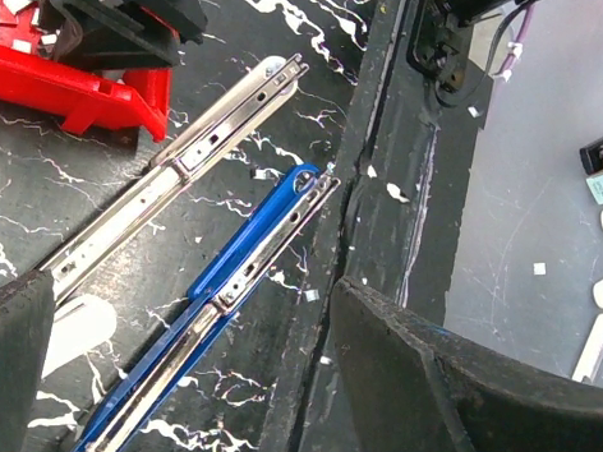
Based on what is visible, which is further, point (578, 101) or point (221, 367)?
point (578, 101)

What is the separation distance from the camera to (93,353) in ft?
1.102

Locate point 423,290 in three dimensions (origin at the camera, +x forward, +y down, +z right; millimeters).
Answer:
(520, 57, 105)

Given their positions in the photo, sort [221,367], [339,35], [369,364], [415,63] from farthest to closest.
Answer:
1. [415,63]
2. [339,35]
3. [221,367]
4. [369,364]

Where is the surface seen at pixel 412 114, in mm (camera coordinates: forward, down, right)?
(549, -106, 101)

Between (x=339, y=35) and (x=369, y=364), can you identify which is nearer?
(x=369, y=364)

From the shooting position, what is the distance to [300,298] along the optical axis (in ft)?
1.451

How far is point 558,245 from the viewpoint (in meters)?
0.656

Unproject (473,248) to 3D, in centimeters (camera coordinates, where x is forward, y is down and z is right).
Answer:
(56.9, 2.1, 16.1)

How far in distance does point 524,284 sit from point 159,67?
46.6cm

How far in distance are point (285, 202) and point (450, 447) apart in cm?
35.4

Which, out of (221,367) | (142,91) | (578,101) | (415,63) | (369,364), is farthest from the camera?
(578,101)

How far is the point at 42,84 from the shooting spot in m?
0.277

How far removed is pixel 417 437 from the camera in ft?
0.320

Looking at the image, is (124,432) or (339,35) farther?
(339,35)

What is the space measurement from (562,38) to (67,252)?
2.150ft

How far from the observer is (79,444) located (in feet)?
0.989

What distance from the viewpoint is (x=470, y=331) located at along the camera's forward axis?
551mm

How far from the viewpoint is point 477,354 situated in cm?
9.8

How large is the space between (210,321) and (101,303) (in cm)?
8.1

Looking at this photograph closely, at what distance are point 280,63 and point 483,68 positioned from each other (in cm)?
26.9

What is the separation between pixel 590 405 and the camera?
71mm

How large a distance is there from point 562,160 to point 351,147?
30.9 centimetres
